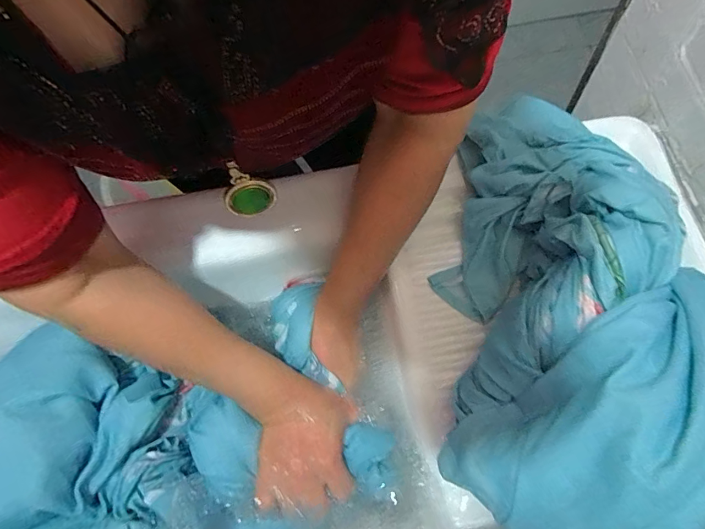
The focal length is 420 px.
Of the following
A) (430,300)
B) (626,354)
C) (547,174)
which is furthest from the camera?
(430,300)

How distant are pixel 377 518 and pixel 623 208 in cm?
34.4

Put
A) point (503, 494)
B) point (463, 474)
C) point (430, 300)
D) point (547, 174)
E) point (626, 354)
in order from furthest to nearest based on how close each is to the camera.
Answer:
point (430, 300) → point (547, 174) → point (463, 474) → point (503, 494) → point (626, 354)

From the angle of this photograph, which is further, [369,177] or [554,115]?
[554,115]

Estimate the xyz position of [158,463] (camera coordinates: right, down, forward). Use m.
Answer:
(-0.185, 0.193, 0.416)

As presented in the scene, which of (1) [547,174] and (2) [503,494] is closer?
(2) [503,494]

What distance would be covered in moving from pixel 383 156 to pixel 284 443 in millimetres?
274

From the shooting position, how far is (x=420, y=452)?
0.40 meters

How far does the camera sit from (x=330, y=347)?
43.8cm

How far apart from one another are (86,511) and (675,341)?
51.2cm

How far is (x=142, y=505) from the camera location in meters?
0.41

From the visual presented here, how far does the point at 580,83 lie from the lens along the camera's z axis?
0.53 meters

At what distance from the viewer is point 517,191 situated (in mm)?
374

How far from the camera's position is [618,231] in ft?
0.99

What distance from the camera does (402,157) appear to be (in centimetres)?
32.7

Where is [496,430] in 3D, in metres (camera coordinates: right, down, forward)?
(0.121, 0.138, 0.333)

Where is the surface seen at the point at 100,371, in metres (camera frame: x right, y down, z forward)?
(-0.245, 0.106, 0.430)

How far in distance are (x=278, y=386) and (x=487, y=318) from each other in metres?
0.22

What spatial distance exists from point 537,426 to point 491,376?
0.06 m

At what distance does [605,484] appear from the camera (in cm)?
24.5

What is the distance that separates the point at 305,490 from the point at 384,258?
8.99 inches

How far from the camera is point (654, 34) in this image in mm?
391

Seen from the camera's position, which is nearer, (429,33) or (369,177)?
(429,33)
